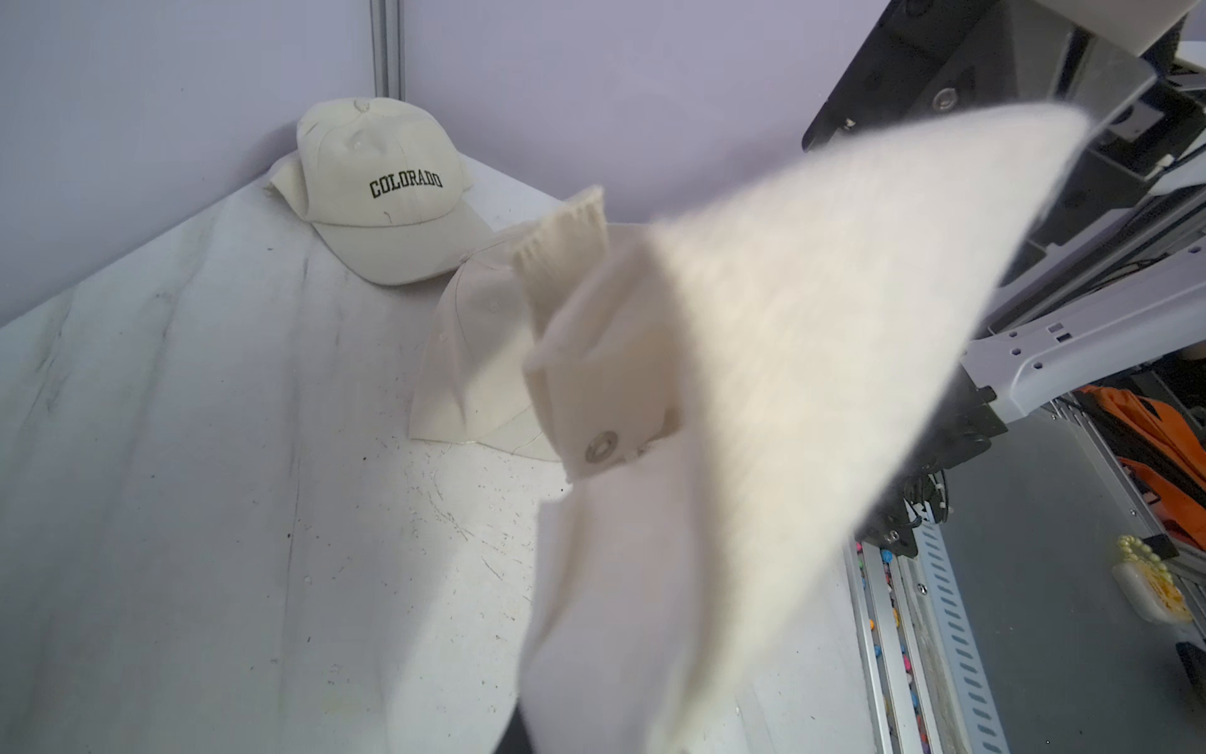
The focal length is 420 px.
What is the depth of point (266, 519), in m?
0.28
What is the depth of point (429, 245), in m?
0.46
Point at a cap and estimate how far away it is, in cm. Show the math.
Location: (374, 176)
Edges: (323, 239), (445, 134)
Span in the image = √((445 - 323)² + (239 - 134)²) = 161 px
Real span ≈ 17.8 cm
Distance from the camera = focal length · real span / span in the image = 420 · 17.8 / 161 = 46.4 cm
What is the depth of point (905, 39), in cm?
15.1
